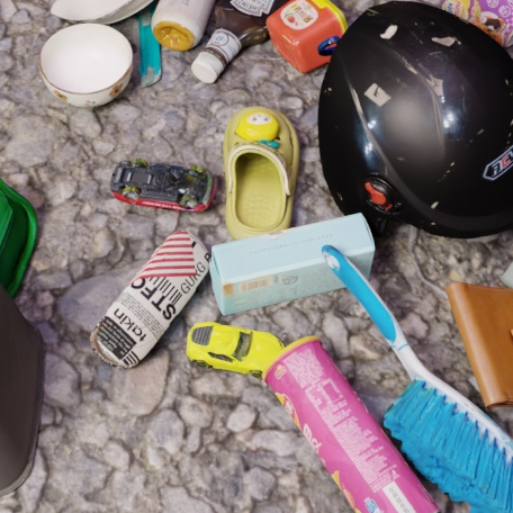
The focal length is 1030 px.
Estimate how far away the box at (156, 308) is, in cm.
111.2
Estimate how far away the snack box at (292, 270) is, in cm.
111.8
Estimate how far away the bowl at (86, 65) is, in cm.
127.1
